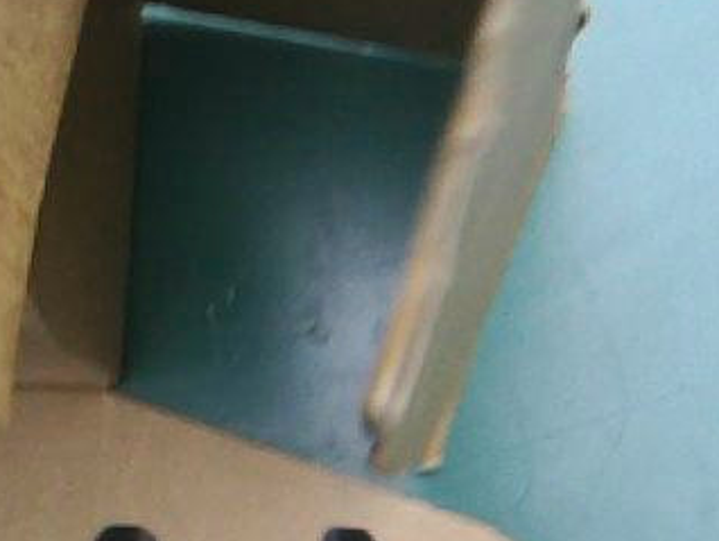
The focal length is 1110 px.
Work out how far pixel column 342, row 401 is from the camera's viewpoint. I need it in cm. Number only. 24.8
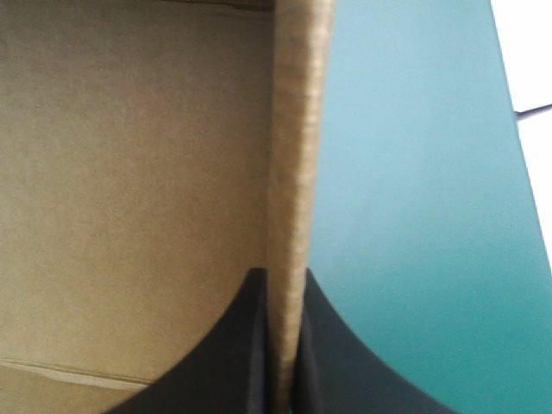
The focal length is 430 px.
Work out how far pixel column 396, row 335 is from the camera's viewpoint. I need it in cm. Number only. 29.1
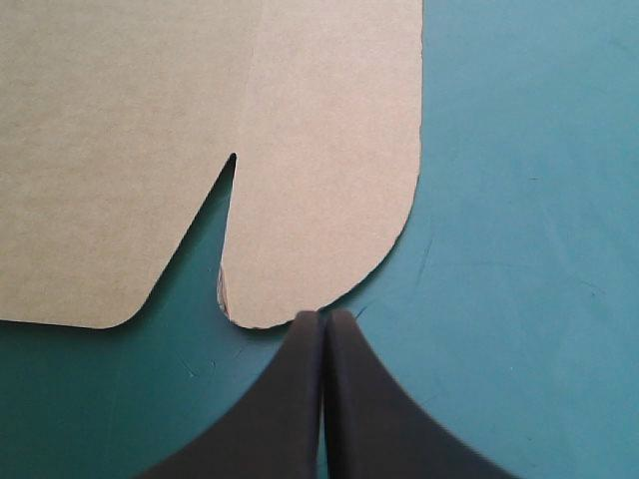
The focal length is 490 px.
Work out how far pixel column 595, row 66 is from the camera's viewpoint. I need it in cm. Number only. 28.1
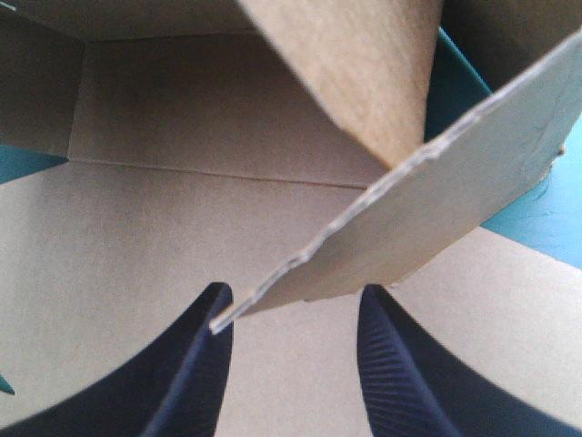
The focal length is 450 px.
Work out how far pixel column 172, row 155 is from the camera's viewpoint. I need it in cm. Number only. 31.8
